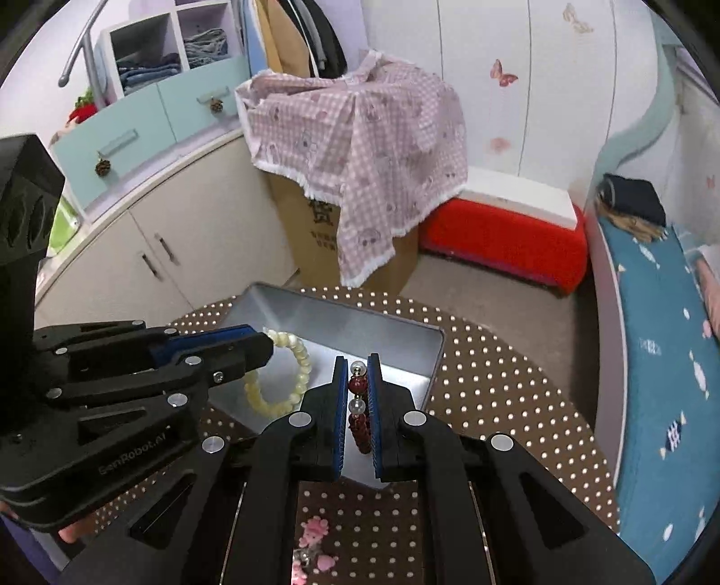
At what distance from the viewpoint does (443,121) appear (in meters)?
0.858

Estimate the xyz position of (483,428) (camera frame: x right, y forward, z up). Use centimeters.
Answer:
(9.1, 16.7, -9.1)

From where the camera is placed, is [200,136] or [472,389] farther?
[200,136]

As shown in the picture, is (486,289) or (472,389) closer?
(472,389)

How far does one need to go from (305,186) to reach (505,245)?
83.0 cm

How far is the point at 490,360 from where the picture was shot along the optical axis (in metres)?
0.201

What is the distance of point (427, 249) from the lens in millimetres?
1283

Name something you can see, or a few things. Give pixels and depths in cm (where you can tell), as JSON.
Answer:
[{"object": "dark red bead bracelet", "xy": [358, 423]}, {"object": "silver tin box", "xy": [396, 341], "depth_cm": 17.6}]

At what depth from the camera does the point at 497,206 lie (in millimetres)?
967

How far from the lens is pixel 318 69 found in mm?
889

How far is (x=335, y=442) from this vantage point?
7.3 cm

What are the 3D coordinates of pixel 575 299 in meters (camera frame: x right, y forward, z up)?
(1.054, 1.024, 0.004)

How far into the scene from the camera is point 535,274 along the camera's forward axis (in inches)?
40.80

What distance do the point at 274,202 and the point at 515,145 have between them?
1.105 m

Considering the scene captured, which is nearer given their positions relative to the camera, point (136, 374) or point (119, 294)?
point (136, 374)

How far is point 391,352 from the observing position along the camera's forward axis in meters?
0.189

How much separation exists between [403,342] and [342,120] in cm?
62.4

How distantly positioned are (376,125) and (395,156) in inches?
4.91
